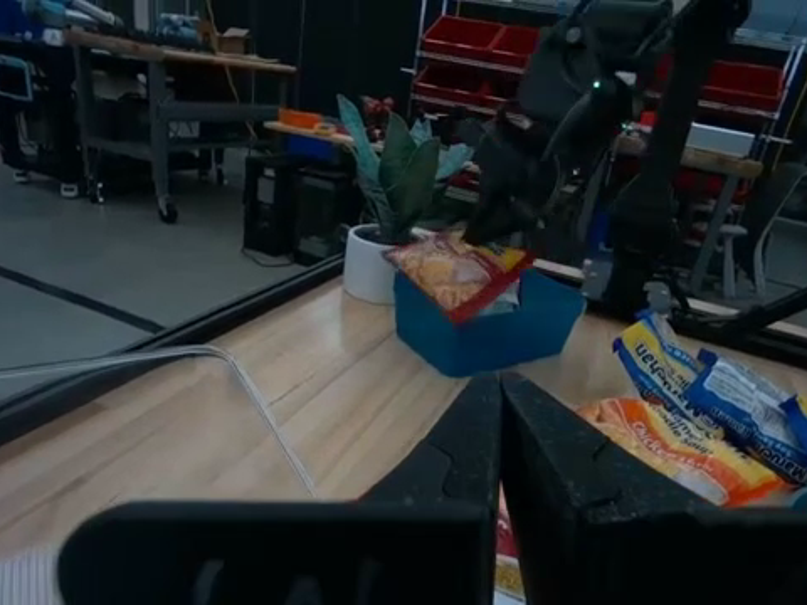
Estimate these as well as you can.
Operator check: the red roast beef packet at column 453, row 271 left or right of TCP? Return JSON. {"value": "left"}
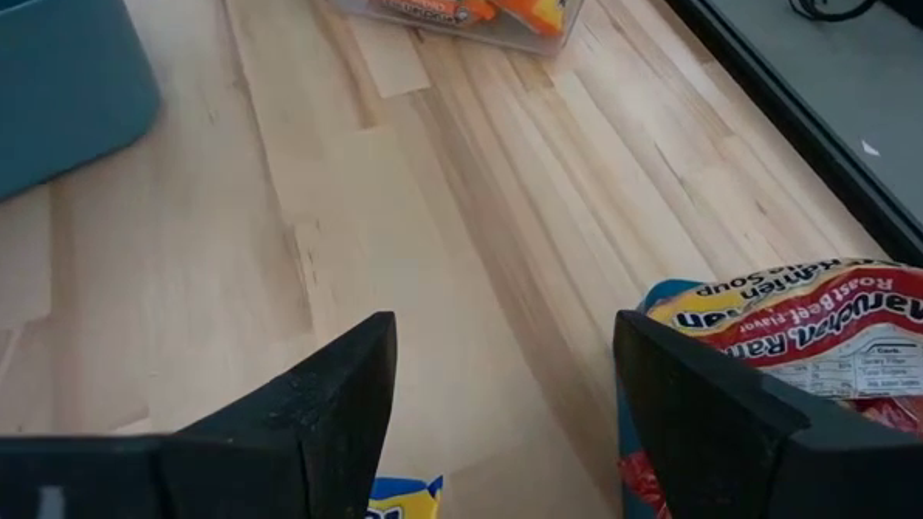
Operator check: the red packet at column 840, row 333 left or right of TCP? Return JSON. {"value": "right"}
